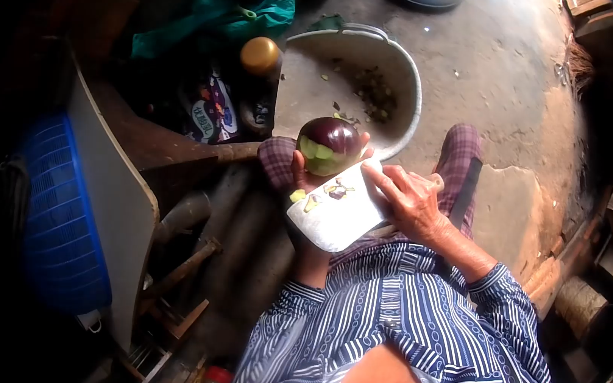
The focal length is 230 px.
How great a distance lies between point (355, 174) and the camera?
0.301m

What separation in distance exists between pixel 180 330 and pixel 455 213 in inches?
48.35

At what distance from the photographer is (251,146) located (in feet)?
2.041

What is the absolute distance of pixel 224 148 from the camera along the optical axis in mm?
520

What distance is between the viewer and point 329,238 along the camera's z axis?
0.267m

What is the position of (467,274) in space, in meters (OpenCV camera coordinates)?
(0.247, 0.125, 0.277)

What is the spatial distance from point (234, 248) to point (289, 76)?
0.771 metres

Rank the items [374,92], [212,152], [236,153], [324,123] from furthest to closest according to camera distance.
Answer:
1. [374,92]
2. [236,153]
3. [212,152]
4. [324,123]

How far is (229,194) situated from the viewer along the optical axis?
0.961m

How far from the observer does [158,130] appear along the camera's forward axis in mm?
371

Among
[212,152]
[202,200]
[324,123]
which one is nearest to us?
[324,123]

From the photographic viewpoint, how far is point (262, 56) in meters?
0.626

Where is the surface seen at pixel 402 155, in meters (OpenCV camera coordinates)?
(0.349, -0.132, 0.792)

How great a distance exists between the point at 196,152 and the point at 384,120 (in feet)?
2.058

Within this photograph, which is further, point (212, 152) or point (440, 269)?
point (212, 152)

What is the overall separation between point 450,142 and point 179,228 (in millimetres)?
893

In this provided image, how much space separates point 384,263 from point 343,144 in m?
0.212

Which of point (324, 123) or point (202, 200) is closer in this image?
point (324, 123)

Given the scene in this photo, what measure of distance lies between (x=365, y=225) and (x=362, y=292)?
0.100 meters

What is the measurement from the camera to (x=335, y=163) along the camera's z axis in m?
0.314

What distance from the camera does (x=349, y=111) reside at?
75.4 cm

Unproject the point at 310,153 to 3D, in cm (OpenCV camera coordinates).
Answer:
(0.5, -5.1, 30.8)
